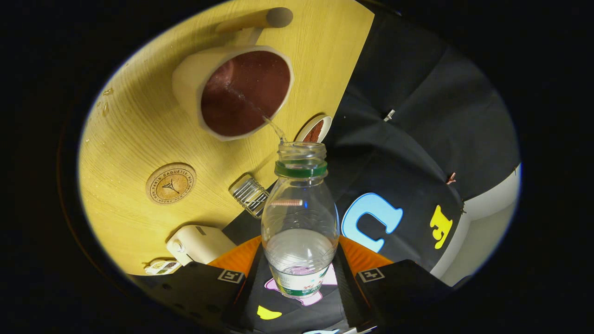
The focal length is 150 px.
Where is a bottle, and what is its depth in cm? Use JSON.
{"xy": [300, 217], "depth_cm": 9.5}
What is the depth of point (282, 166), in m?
0.094
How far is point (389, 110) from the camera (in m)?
0.799
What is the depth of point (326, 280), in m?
0.511
